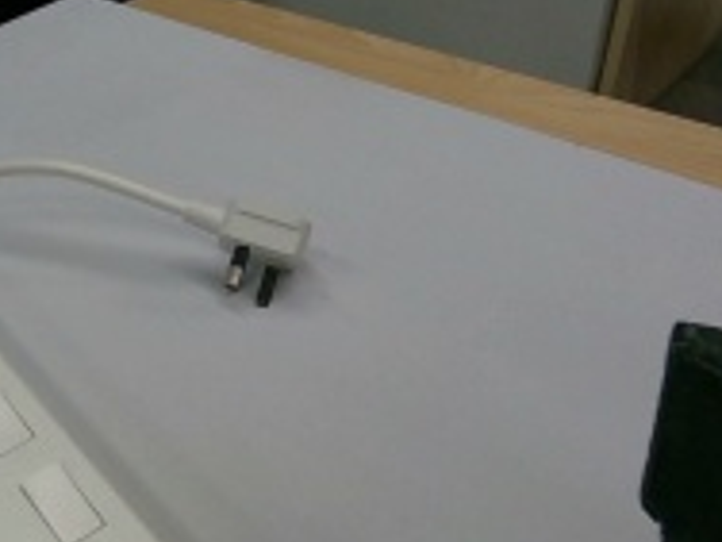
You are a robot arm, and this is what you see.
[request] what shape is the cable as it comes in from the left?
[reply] a long, gently curved line
[request] Would you say the plug at pixel <263, 251> or pixel <458, 228> is farther from the camera?
[reply] pixel <458, 228>
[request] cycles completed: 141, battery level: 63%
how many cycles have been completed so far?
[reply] 141 cycles have been completed so far.
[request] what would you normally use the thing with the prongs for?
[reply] connecting a device to mains power
[request] Which lies at a shorter distance from the camera: pixel <151, 21> or pixel <270, 251>?
[reply] pixel <270, 251>
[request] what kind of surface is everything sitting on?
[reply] a pale grey tabletop with wooden edging
